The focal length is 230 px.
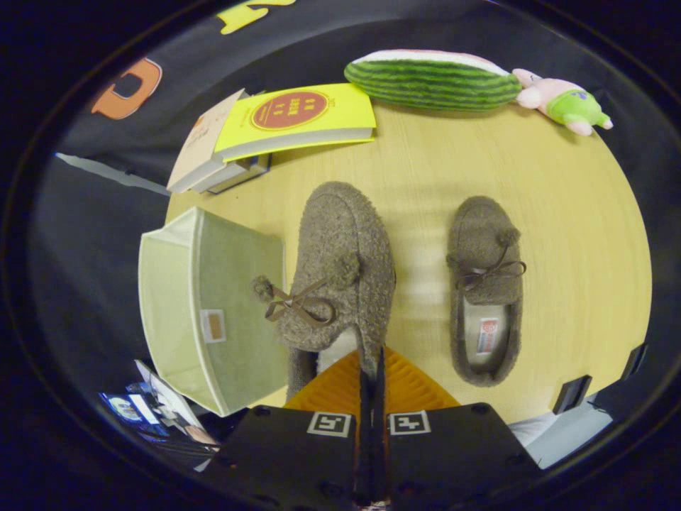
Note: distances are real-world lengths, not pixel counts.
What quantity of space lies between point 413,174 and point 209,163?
34.6cm

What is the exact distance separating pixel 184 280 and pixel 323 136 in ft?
1.25

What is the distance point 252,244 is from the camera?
28.9 cm

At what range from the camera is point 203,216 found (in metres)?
0.21

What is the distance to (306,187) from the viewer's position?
1.194 ft

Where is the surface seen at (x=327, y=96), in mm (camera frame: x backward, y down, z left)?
(-325, -338, 38)

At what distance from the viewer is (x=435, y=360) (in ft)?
0.81

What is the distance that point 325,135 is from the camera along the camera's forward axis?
321mm

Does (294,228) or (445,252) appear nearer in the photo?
(445,252)

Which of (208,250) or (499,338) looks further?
(208,250)

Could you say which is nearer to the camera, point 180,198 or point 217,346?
point 217,346

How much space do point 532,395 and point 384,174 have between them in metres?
0.46

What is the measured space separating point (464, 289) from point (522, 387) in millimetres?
227

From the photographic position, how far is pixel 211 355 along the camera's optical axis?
191 mm

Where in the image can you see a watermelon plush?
(430, 78)

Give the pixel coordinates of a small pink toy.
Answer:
(565,103)

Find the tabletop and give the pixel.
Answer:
(569, 234)

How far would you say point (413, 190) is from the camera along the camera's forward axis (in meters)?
0.30

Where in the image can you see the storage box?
[193, 298]

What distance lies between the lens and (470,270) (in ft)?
0.62

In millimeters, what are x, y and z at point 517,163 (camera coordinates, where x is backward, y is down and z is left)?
(-251, -172, -273)
